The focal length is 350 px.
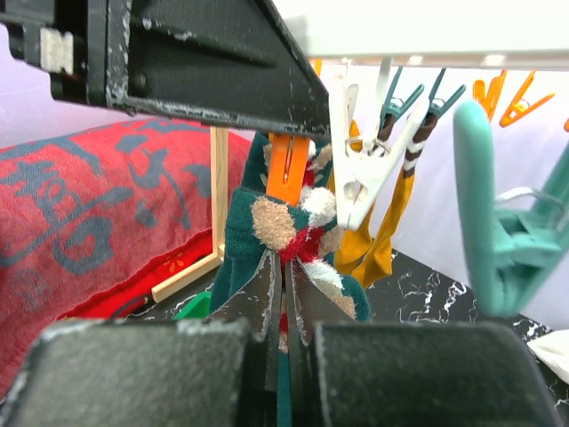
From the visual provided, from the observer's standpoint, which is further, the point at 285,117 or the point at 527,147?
the point at 527,147

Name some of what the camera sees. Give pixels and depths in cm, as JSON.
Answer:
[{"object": "dark teal sock", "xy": [236, 231], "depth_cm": 13.8}, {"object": "white peg", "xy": [360, 173], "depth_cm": 13.2}]

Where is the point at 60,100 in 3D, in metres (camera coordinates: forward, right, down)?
(0.099, -0.065, -0.033)

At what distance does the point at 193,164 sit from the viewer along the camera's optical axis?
2.072 ft

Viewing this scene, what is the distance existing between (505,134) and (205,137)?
52.2 centimetres

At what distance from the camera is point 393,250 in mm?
724

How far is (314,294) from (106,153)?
1.911ft

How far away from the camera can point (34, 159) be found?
1.747 feet

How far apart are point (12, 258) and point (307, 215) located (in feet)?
1.583

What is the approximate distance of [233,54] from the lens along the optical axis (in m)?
0.114

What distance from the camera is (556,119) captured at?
47.7 cm

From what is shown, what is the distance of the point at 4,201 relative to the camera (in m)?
0.460

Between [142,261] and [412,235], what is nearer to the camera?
[142,261]

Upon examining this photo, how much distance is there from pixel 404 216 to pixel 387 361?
69.0 centimetres

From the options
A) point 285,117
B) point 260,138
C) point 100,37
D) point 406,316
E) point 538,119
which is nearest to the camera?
point 100,37

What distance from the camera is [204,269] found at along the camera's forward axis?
60.2 centimetres

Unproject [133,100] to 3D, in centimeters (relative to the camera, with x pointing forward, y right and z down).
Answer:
(9.9, -4.4, -3.4)

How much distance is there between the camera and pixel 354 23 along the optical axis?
0.117m
